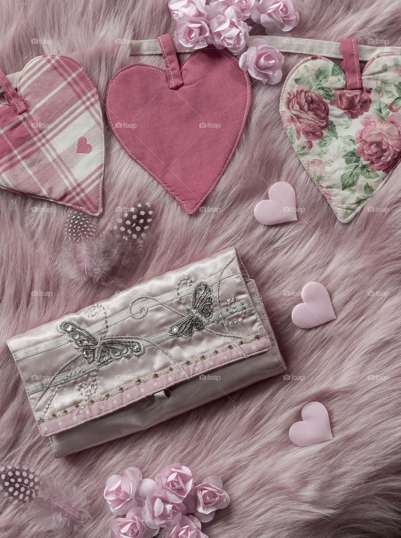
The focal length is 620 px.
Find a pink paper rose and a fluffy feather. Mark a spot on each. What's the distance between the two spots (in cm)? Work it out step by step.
Pink paper rose: pixel (127, 491), depth ≈ 48.8 cm
Fluffy feather: pixel (59, 507), depth ≈ 50.3 cm
Difference across the image ≈ 6.0 cm
Depth difference = 50.3 - 48.8 = 1.5 cm
Distance = √(difference across the image² + depth difference²) = √(6.0² + 1.5²) = 6.2 cm
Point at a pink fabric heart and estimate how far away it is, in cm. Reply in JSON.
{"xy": [182, 118], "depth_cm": 51.2}
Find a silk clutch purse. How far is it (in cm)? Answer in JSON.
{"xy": [147, 353], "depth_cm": 49.2}
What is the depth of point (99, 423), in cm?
49.4
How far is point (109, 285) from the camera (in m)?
0.518
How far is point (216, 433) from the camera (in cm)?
51.6
